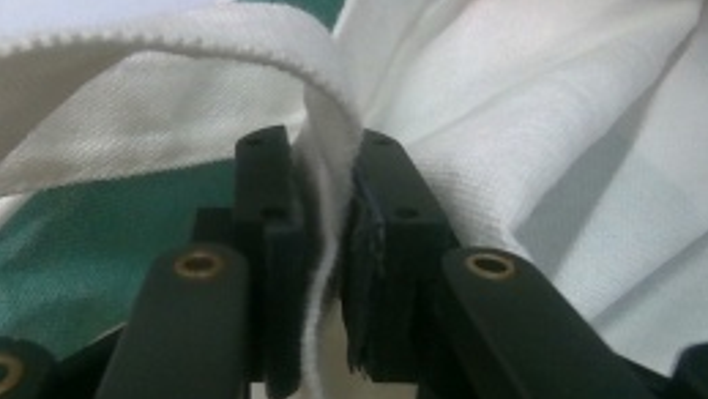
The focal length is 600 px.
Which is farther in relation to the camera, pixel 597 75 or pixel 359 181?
pixel 597 75

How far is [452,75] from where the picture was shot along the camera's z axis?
17.7cm

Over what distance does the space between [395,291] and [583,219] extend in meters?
0.079

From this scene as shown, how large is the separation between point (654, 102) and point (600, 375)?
0.450ft

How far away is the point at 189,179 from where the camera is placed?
0.138 m

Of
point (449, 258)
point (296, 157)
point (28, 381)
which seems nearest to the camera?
point (28, 381)

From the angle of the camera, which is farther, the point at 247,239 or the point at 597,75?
the point at 597,75

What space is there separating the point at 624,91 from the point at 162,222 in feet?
0.417

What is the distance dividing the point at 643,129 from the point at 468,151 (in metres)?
0.071

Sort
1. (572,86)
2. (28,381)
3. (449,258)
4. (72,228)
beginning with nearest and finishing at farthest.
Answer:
1. (28,381)
2. (449,258)
3. (72,228)
4. (572,86)

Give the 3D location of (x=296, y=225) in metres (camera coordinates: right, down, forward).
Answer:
(-0.009, 0.004, 0.086)

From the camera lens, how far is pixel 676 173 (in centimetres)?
16.3

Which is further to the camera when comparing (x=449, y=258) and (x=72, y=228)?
(x=72, y=228)

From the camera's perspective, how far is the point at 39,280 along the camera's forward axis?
0.128 m

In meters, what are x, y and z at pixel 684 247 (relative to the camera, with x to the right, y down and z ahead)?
(0.076, 0.012, 0.149)

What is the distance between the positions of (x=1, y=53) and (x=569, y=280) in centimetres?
12.0

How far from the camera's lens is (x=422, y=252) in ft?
0.286

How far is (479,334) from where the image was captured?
0.227 ft

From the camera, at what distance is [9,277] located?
12.8 cm

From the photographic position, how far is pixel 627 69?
0.579 ft

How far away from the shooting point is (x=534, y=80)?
0.167 m

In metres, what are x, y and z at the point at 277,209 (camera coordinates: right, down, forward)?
(-0.012, 0.002, 0.089)

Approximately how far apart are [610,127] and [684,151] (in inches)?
0.78
